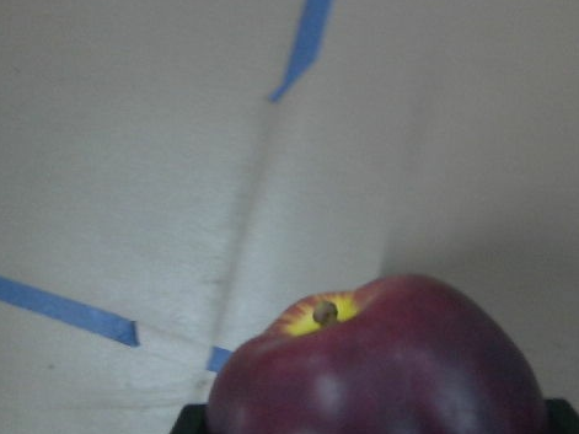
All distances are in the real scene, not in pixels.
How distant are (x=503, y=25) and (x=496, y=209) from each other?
2.39 inches

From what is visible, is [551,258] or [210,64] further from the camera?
[210,64]

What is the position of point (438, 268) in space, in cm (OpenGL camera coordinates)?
(5.1, -1.8, -19.3)

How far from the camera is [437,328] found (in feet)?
0.402

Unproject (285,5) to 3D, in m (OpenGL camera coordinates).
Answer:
(-0.001, 0.075, -0.202)

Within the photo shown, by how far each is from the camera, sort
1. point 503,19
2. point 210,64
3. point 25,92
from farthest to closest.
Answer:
point 25,92 → point 210,64 → point 503,19

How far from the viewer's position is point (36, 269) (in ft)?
0.768

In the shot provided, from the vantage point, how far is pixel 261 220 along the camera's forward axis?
209mm

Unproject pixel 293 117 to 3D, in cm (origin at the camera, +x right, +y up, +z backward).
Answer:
(0.1, 3.5, -20.4)

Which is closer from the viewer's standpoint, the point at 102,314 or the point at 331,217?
the point at 331,217

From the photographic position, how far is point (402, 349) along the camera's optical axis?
0.390 ft

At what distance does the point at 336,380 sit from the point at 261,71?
0.124 meters

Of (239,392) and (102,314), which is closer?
(239,392)

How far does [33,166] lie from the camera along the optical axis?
0.761 feet

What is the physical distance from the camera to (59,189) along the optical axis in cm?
22.9

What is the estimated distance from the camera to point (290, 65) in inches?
7.98

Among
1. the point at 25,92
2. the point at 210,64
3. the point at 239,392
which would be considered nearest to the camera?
the point at 239,392

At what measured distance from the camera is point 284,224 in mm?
207

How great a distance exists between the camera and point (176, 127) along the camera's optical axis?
21.5cm

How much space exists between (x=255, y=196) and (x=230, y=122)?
0.093ft

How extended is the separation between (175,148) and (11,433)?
138mm

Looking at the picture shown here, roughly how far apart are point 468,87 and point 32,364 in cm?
19.9
